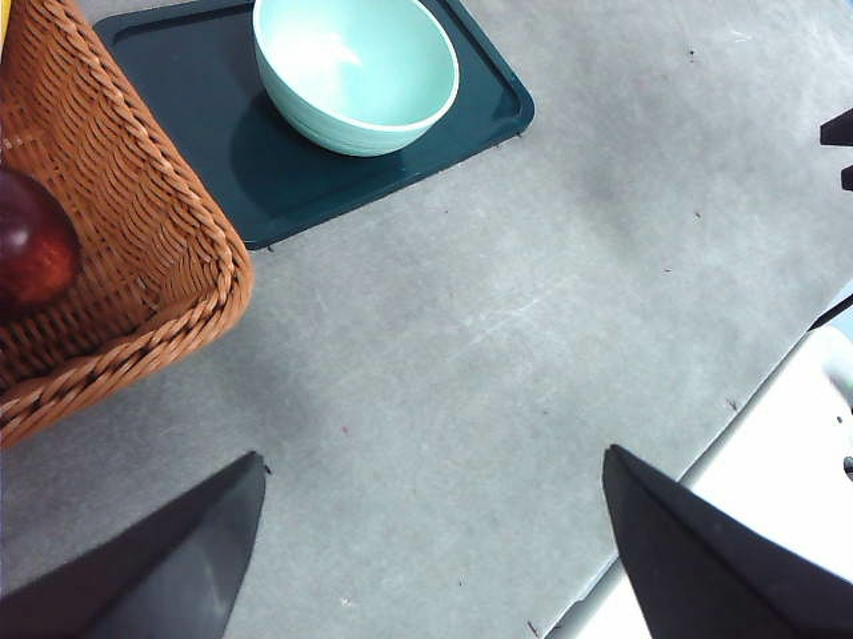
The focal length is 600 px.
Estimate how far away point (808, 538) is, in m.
0.41
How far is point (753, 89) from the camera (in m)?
0.61
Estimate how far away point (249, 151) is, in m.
0.36
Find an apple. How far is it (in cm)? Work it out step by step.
Pixel: (40, 245)
Edge pixels: (40, 184), (40, 308)
Span in pixels = 308 − 184 = 124 px
True span ≈ 5.2 cm
Depth = focal length × true span ÷ span in pixels = 600 × 5.2 ÷ 124 = 25.2 cm
